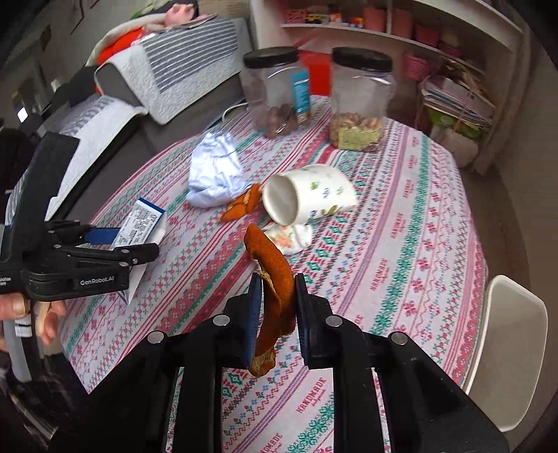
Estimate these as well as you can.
**Question:** How far would I have to move to get from the tipped-over floral mug near <306, 195> to the wadded tissue near <291, 236> in a straight line in centimetres? Just the number.
**Answer:** 4.7

**Question:** Next, the distance between the point at <316, 170> and the point at <286, 106>. In centimetres, please. Just the number.
**Answer:** 17.6

**Question:** What's the depth of the tipped-over floral mug near <306, 195> in this frame in centimetres? Just the number.
**Answer:** 19.5

**Question:** Quick one: depth of the wadded tissue near <291, 236> in centimetres? Just the number.
**Answer:** 21.8

**Question:** Looking at this photo, is the point at <222, 81> or the point at <316, 170> farther from where the picture was taken?
**Answer:** point at <222, 81>

